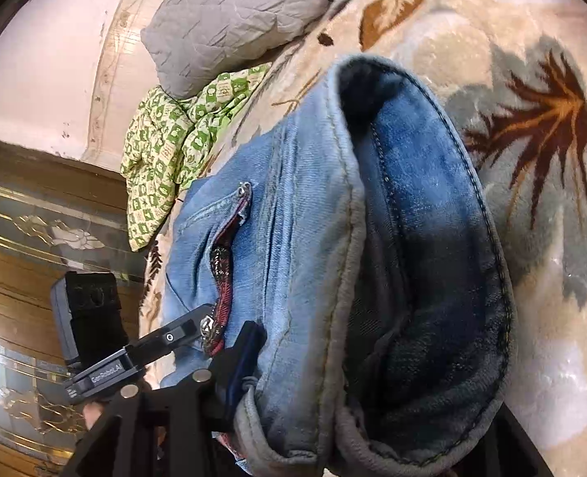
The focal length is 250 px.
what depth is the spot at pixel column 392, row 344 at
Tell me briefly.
Close to 9 centimeters.
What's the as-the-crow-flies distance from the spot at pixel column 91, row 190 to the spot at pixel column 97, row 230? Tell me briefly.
That's roughly 22 centimeters.
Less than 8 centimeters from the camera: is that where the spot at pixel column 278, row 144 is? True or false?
False.
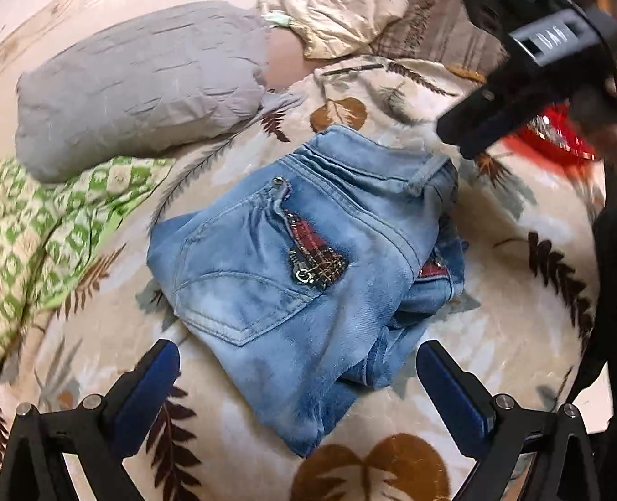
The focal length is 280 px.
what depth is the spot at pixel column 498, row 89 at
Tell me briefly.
Close to 10 centimeters.
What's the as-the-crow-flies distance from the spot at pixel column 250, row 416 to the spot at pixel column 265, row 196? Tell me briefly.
That's roughly 17 centimeters.
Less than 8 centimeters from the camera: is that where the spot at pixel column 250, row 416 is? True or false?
False.
